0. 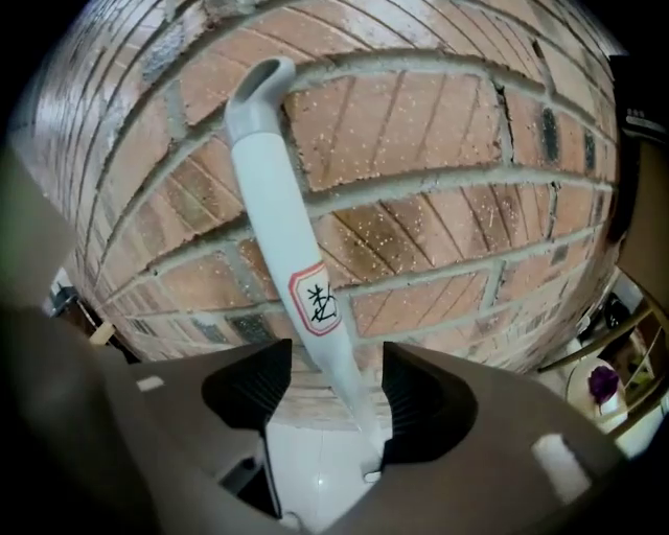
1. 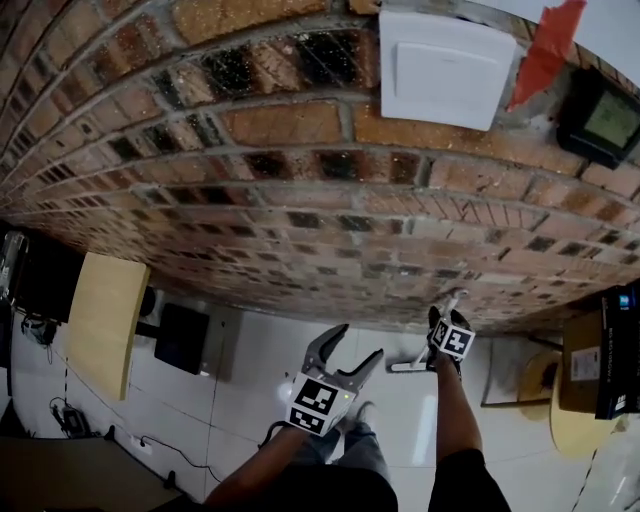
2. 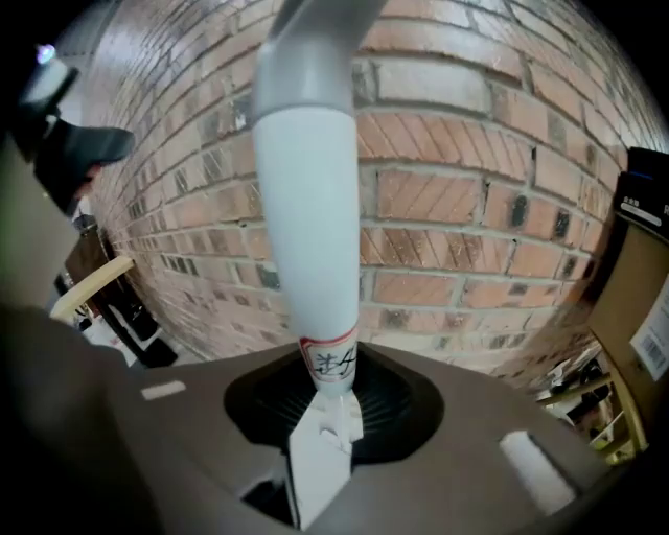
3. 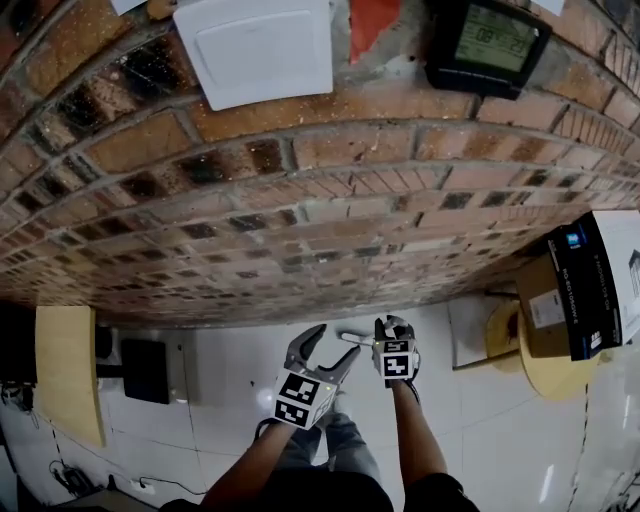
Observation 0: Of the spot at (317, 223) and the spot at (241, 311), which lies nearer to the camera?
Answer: The spot at (317, 223).
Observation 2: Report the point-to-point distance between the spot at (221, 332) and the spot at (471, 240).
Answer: 25.2 inches.
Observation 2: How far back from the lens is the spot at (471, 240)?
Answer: 5.8 inches.
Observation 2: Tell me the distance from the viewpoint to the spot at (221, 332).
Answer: 16.5 inches.
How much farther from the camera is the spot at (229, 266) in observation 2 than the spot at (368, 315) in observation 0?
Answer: 5.6 inches.
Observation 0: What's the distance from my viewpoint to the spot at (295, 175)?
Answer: 2.6 inches.
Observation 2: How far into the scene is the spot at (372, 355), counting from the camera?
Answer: 3.1 inches.
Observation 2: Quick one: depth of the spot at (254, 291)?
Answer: 10.6 inches.
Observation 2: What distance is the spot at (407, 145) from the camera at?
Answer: 4.8 inches.
